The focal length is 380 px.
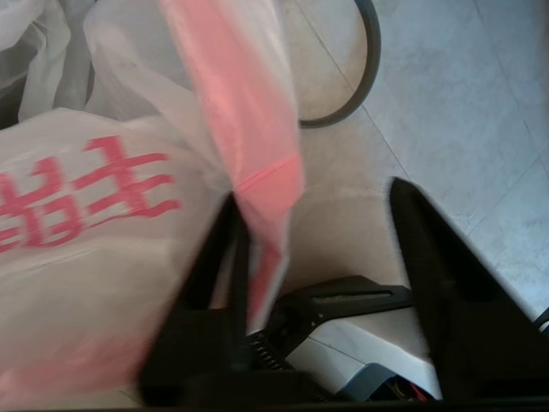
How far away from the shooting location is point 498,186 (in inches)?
31.37

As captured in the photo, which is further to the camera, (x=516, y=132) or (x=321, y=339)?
(x=516, y=132)

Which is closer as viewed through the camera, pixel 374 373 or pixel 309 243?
pixel 374 373

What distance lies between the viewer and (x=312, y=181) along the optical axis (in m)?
0.650

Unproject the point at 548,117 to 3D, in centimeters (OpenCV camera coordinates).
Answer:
(60.2, -19.5, 80.6)

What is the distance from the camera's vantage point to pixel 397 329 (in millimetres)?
453

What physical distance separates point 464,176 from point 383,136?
220 mm

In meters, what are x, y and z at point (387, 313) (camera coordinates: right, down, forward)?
(0.135, 0.128, 0.447)

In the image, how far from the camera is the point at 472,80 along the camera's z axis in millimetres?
717

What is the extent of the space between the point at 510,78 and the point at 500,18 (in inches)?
4.65

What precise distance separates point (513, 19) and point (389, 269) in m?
0.549

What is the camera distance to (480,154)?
2.501ft

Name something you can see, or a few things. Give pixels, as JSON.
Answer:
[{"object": "bag", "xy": [53, 229]}]

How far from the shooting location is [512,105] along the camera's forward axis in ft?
2.509

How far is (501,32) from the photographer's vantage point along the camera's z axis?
2.364 ft

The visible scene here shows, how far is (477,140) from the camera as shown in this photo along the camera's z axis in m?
0.751

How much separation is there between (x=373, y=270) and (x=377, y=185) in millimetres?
167

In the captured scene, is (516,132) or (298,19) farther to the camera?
(516,132)
